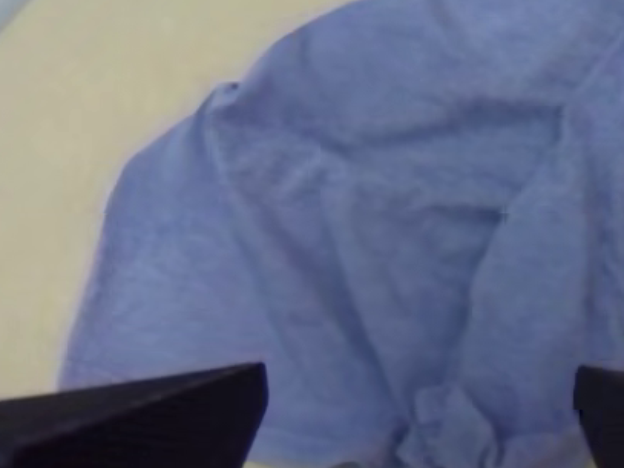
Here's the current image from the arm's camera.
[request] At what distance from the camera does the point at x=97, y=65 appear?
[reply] 0.382 m
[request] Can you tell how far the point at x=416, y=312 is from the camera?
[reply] 0.259 m
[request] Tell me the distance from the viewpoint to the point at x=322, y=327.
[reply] 0.269 m
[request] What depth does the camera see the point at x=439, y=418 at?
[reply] 0.230 m
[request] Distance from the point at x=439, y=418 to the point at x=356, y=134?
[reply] 0.160 m
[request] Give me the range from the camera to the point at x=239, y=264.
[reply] 0.293 m
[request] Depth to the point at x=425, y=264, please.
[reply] 0.265 m
